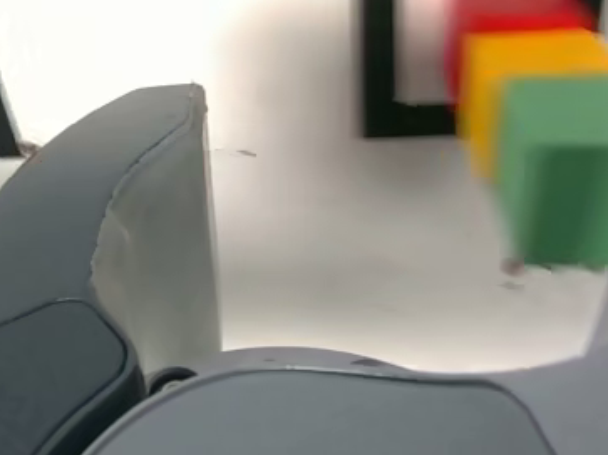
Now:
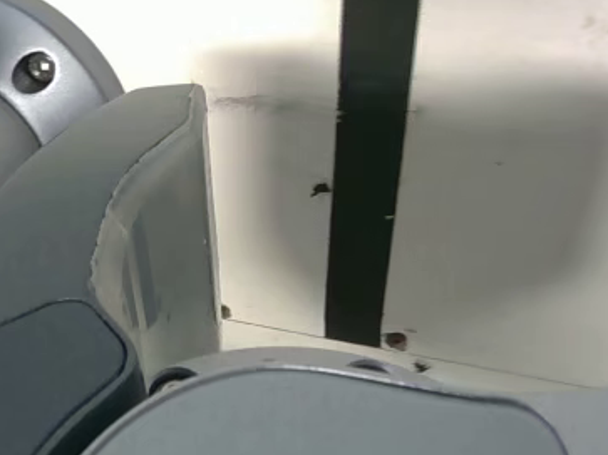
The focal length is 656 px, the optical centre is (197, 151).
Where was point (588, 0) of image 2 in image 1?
out of view
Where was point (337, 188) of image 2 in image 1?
out of view
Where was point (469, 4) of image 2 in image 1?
out of view
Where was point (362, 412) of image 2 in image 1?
on the gripper
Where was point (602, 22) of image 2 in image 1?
out of view
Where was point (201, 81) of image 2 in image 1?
out of view
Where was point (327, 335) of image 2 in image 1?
out of view
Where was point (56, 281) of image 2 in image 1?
on the gripper
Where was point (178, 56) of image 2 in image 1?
out of view
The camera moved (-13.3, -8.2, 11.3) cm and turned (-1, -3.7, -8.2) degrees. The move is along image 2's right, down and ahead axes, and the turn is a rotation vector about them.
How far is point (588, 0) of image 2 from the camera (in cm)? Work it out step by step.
Match in image 1: out of view, so can't triangulate
Depth by eye ~ 15.8 cm
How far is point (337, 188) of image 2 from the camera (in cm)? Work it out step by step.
Match in image 1: out of view, so can't triangulate
Depth by eye ~ 20.6 cm
